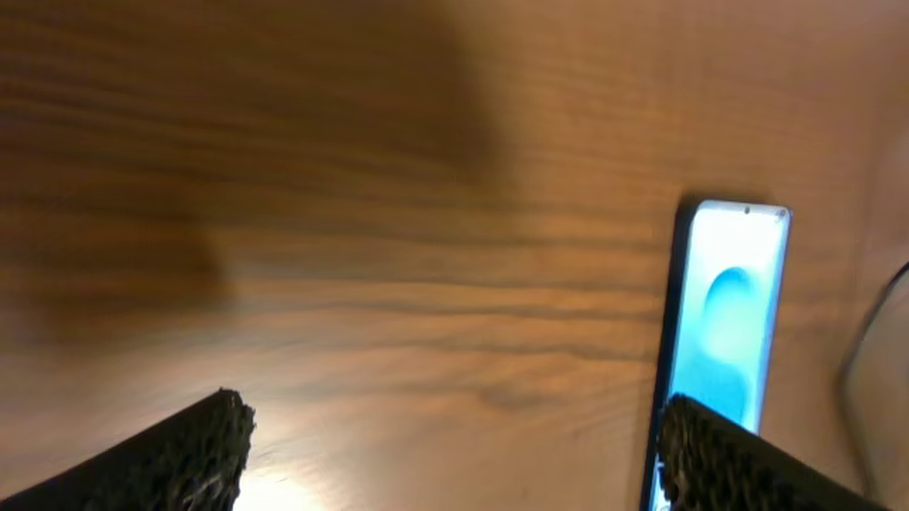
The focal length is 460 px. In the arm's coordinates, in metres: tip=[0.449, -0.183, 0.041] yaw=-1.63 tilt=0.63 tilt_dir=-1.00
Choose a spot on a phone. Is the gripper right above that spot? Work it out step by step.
Phone: pixel (730, 236)
Where the gripper would land: (371, 355)
Error right in the picture ≈ 0.163 m
Error up in the picture ≈ 0.033 m
Picture right, in the arm's axes = (cos(yaw), sin(yaw)) = (cos(-1.63), sin(-1.63)) = (-0.059, -0.998)
Picture up, in the arm's axes = (-sin(yaw), cos(yaw)) = (0.998, -0.059)
Move = error right × picture right + error up × picture up = 0.163 × (-0.059, -0.998) + 0.033 × (0.998, -0.059) = (0.023, -0.165) m
Target = tip + move = (0.449, -0.183) + (0.023, -0.165) = (0.472, -0.348) m
Length of the move = √(0.023² + (-0.165)²) = 0.167 m
Lined up (within 0.02 m)? 0.167 ≥ 0.02, so no
